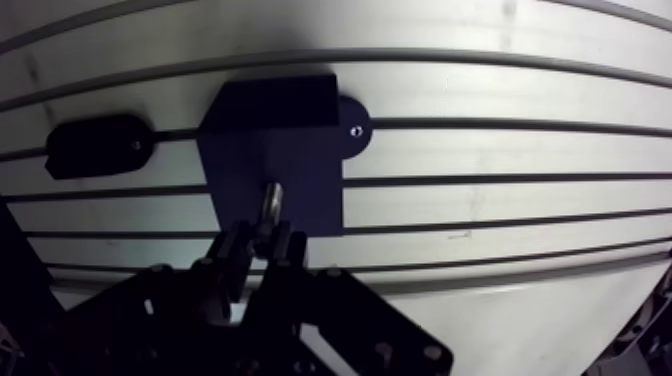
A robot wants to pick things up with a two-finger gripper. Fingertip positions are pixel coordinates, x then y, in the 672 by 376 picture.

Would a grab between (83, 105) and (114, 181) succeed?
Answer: Yes

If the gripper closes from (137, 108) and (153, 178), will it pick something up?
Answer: No

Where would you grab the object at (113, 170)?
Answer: [[85, 94], [110, 190]]

